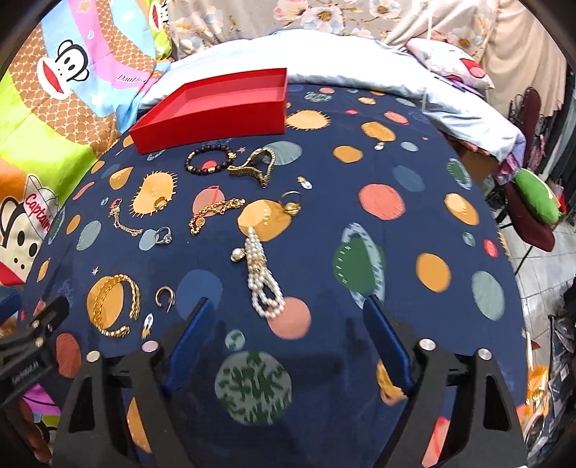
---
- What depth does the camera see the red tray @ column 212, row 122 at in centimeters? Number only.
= 25.4
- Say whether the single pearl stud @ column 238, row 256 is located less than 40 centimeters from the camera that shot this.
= Yes.
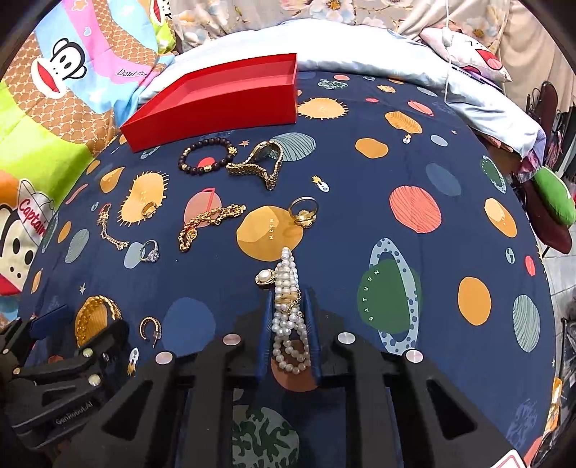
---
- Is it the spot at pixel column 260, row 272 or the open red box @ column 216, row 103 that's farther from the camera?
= open red box @ column 216, row 103
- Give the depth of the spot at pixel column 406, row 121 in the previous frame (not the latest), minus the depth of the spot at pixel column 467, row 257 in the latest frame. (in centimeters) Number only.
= 19.1
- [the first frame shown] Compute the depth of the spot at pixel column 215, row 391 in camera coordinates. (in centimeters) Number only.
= 11.8
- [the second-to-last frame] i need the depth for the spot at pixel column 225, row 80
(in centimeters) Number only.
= 38.1
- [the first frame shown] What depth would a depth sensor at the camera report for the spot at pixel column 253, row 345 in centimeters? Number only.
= 13.7
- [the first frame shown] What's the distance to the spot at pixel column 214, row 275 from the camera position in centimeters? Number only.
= 16.7
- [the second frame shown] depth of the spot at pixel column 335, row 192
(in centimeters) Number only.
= 16.8
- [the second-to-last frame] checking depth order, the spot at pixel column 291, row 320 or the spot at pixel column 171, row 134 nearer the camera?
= spot at pixel column 291, row 320
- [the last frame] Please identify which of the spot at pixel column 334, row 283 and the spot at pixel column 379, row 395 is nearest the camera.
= spot at pixel column 379, row 395
